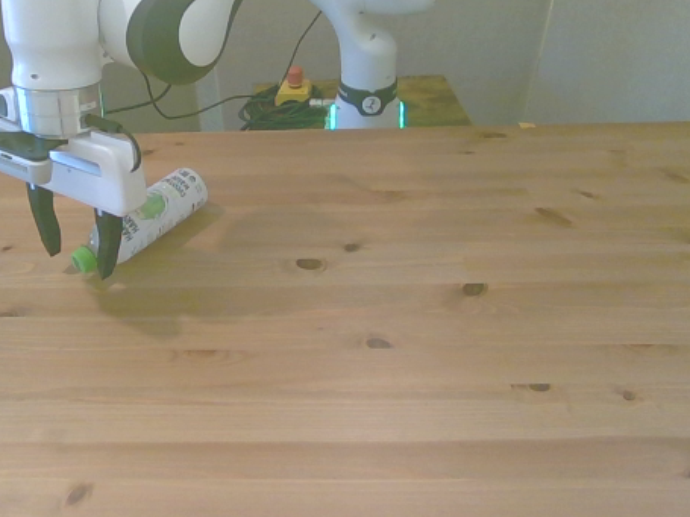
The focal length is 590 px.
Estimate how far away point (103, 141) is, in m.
0.581
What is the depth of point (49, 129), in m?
0.581
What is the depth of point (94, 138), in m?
0.587
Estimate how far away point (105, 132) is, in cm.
58.7
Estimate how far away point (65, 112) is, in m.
0.578
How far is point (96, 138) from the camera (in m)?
0.587
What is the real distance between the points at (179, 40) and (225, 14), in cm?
6.6
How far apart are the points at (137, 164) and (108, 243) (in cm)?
11.5
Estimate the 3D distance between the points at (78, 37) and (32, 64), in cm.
5.0
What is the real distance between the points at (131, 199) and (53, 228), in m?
0.166
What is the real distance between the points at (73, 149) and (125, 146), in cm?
6.2
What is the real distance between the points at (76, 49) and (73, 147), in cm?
10.0
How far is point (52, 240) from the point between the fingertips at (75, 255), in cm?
4.0
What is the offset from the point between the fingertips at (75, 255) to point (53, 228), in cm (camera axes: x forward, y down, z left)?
1.2, -3.1, 3.0
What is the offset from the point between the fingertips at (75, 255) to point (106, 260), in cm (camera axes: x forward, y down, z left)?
-2.5, 0.2, -4.5
